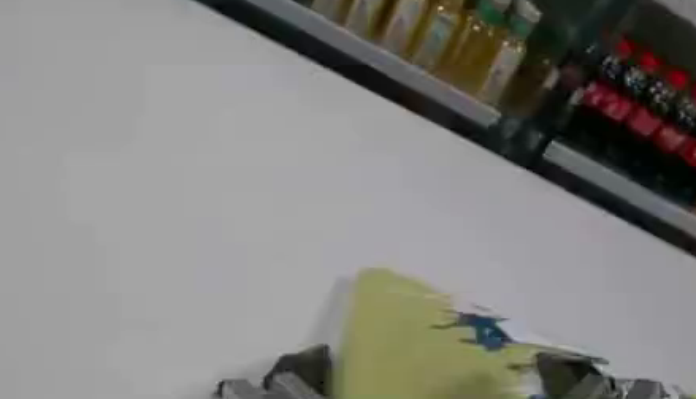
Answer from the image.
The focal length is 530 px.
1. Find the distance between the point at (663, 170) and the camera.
The point at (663, 170) appears at a camera distance of 111.9 cm.
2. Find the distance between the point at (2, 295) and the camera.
The point at (2, 295) appears at a camera distance of 19.4 cm.
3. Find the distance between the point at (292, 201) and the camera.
The point at (292, 201) appears at a camera distance of 31.9 cm.
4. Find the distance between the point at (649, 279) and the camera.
The point at (649, 279) appears at a camera distance of 45.2 cm.
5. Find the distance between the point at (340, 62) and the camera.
The point at (340, 62) appears at a camera distance of 124.5 cm.
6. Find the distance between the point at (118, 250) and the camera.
The point at (118, 250) appears at a camera distance of 23.1 cm.
